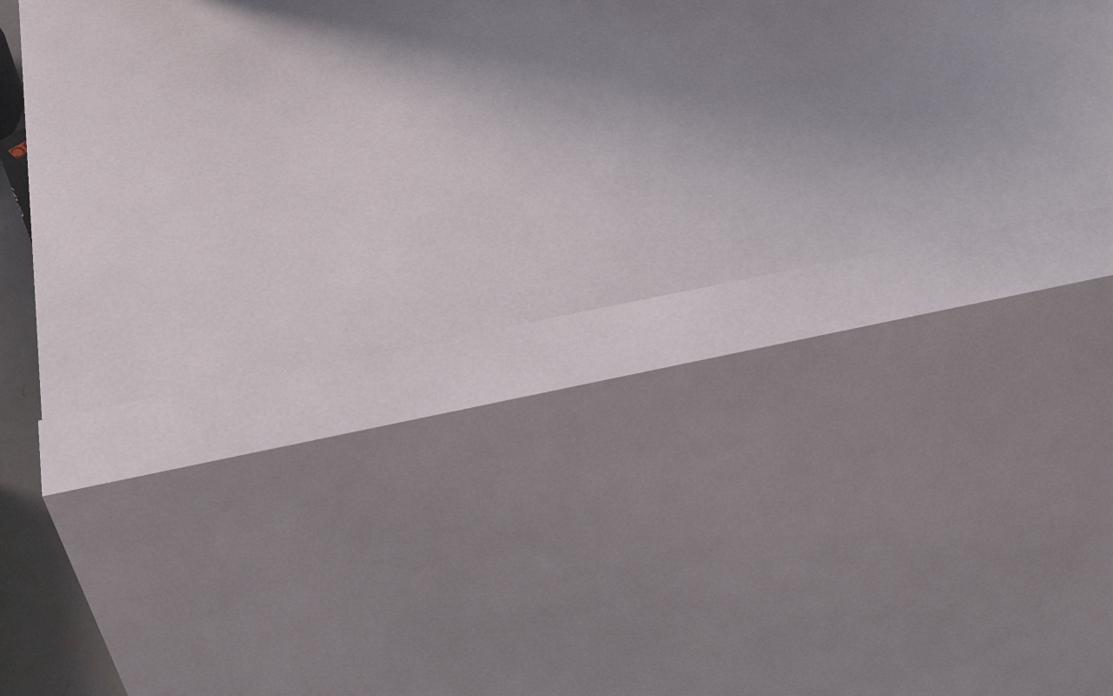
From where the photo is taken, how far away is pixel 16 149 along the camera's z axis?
1.959 feet

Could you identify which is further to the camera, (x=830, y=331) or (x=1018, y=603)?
(x=1018, y=603)

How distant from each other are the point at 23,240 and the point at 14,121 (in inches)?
2.80

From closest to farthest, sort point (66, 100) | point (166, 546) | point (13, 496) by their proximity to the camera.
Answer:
point (166, 546) → point (66, 100) → point (13, 496)

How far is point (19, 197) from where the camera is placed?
24.26 inches

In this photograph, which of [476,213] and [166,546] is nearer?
[166,546]

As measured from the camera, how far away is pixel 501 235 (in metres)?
0.29

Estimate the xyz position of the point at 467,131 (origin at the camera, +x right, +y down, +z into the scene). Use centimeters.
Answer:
(-1.7, -4.0, 31.0)

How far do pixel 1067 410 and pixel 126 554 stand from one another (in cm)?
17.1

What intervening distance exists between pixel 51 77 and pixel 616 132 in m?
0.11

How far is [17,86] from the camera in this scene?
0.75m

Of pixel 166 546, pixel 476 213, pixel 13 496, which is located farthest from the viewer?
pixel 13 496

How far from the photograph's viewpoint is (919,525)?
32.5cm

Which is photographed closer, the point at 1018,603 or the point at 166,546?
the point at 166,546

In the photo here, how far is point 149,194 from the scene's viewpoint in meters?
0.30

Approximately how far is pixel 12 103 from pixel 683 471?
0.54m

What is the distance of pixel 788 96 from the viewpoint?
0.31 metres

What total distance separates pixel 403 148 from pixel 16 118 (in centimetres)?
49.0

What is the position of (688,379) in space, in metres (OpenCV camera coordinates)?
(0.022, 0.005, 0.273)

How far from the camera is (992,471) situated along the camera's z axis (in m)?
0.32

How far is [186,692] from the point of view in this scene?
0.30 m

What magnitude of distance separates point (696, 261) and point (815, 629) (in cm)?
9.9

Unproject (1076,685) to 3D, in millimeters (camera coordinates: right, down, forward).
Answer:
(125, 81, 397)
